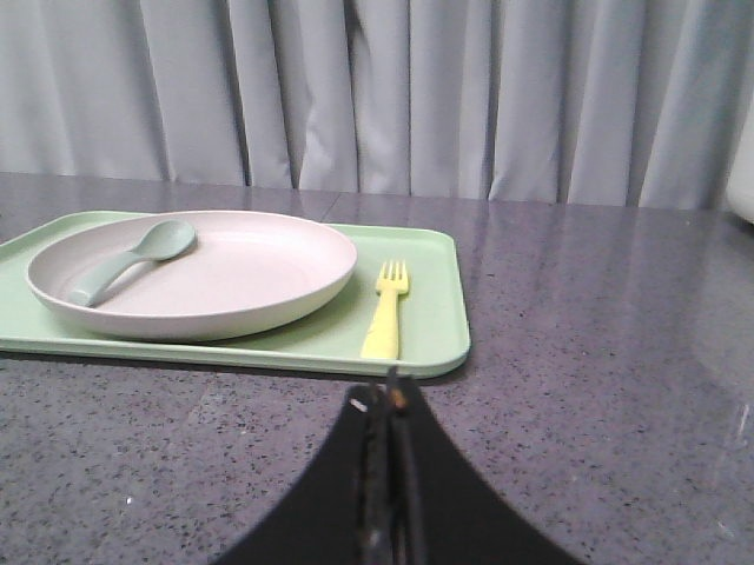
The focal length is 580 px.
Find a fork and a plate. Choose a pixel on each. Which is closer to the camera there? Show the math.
Fork: pixel (381, 341), depth: about 35.1 cm
Plate: pixel (260, 270), depth: about 47.2 cm
Depths: 35.1 < 47.2
Answer: fork
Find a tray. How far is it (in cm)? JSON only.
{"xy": [323, 341], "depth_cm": 36.4}
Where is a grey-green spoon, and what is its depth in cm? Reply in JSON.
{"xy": [169, 238], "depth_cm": 49.4}
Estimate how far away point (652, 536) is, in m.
0.226
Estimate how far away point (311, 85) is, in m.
0.726
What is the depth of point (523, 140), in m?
0.708
